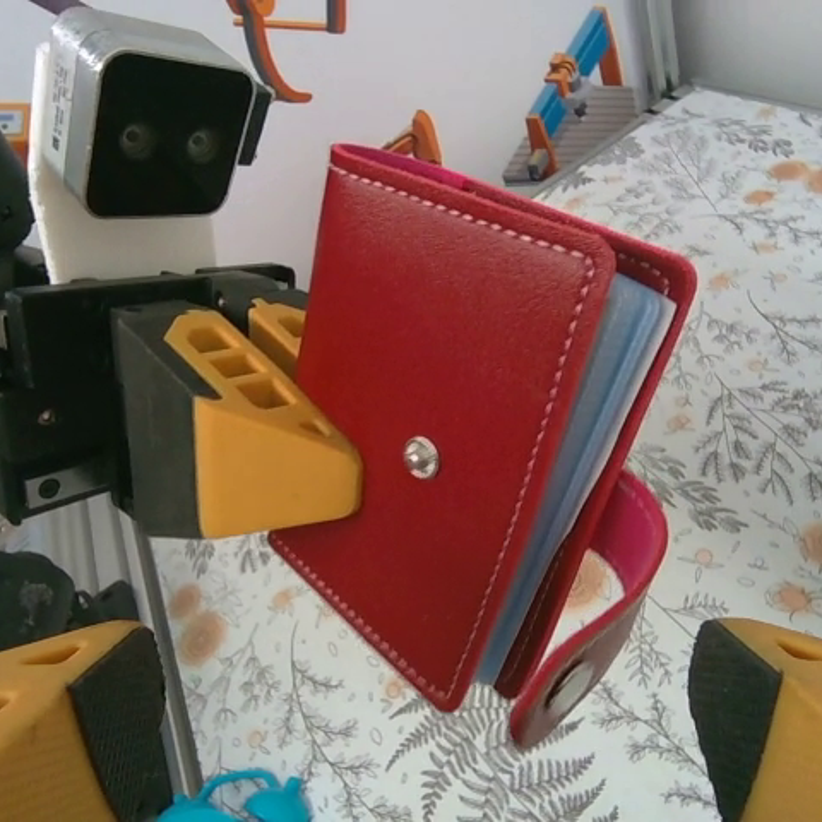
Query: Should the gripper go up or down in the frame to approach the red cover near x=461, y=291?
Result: up
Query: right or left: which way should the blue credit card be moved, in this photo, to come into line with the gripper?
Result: left
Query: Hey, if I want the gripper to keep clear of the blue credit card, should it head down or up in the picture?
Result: down
